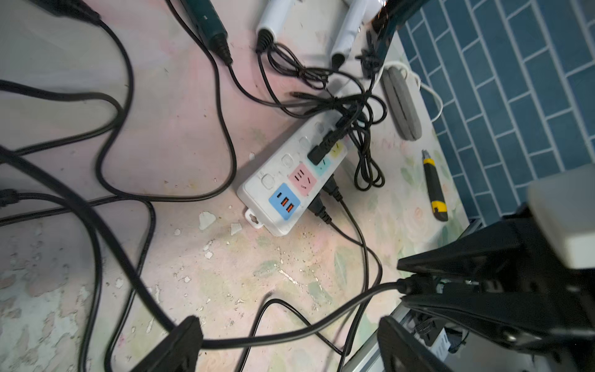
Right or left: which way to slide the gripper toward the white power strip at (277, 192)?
Should be left.

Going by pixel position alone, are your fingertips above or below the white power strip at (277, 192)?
The fingertips appear below the white power strip at (277, 192) in the shot.

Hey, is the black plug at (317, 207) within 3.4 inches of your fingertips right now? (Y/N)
N

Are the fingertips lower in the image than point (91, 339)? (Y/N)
N.

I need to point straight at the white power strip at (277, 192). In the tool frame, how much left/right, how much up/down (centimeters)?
Move 1.6 centimeters left and 2.1 centimeters down.

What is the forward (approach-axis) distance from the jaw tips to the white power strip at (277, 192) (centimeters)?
About 16.9 centimeters, forward only.

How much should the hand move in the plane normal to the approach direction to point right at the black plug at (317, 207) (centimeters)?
The gripper should go 3.7 centimeters right and 5.5 centimeters down.

